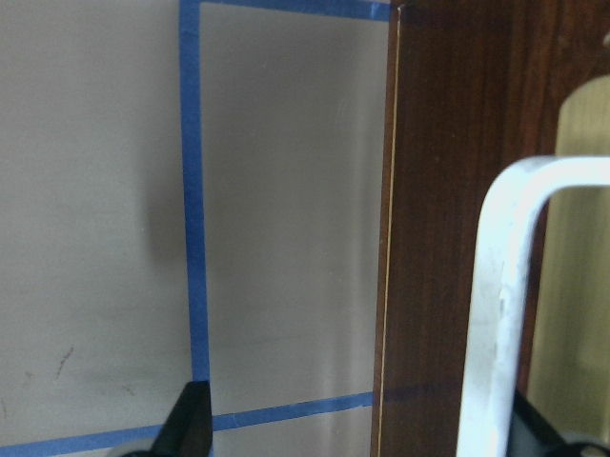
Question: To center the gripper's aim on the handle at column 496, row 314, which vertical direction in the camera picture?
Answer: Up

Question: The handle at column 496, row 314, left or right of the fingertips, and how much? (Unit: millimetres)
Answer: Right 44 mm

